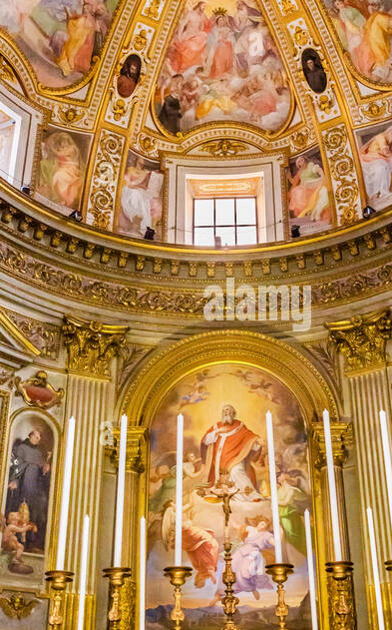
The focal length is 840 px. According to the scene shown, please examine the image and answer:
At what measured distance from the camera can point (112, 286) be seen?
54.3ft

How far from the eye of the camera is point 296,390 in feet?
50.1

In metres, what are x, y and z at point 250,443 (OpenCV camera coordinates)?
(1.01, 2.36, 15.17)

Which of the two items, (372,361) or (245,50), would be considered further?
(245,50)

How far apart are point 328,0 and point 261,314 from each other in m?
6.77

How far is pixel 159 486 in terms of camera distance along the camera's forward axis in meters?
15.0

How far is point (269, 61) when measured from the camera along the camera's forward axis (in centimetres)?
1861

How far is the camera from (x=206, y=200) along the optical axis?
1866 cm

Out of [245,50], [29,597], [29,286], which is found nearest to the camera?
[29,597]

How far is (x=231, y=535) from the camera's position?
14.3 m

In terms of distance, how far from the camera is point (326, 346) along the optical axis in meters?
15.7

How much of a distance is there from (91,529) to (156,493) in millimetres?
1435

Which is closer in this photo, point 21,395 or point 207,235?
point 21,395

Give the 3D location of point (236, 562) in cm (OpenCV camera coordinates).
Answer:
(70, 419, 1395)

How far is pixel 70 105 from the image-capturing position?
17.7 m

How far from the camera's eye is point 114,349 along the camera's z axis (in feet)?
51.6

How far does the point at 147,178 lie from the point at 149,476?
672cm

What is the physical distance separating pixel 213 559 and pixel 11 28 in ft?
35.5

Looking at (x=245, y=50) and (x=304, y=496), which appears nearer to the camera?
(x=304, y=496)

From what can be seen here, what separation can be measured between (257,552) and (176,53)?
35.5ft

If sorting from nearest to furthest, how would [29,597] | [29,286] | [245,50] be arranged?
1. [29,597]
2. [29,286]
3. [245,50]

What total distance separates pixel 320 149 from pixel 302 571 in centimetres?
887

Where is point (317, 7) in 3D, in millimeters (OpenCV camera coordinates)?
(2556, -6389, 17580)
